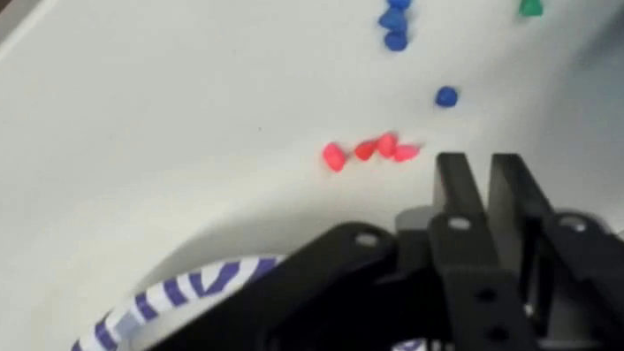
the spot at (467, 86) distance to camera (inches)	9.3
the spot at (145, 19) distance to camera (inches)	7.8
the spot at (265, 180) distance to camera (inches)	9.8
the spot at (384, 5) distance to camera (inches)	8.2
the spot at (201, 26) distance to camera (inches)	8.0
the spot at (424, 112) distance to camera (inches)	9.5
